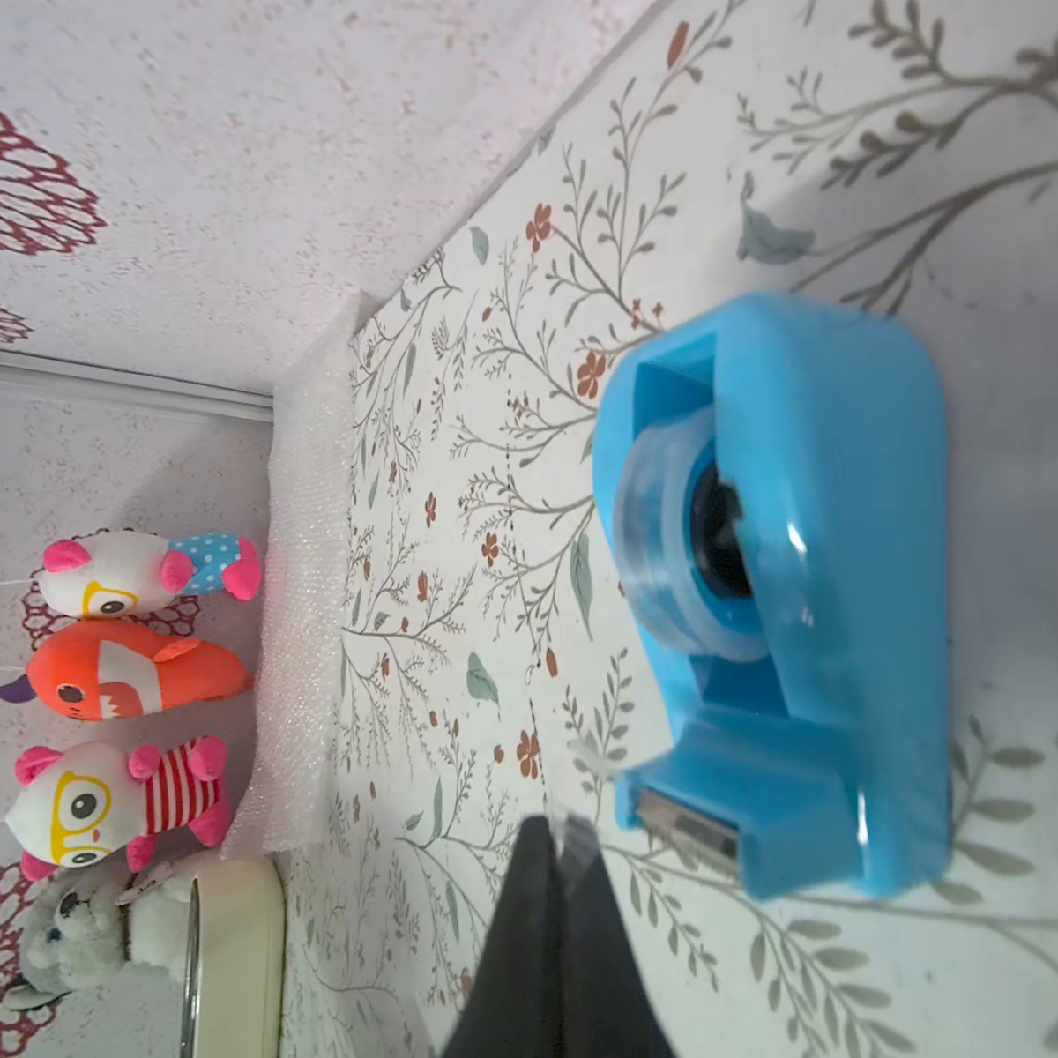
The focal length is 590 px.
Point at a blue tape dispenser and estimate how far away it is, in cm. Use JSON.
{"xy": [843, 642], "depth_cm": 9.3}
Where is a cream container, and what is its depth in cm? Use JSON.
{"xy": [239, 952], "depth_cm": 53.4}
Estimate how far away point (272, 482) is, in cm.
67.2
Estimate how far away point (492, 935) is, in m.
0.071
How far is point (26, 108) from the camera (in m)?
0.298
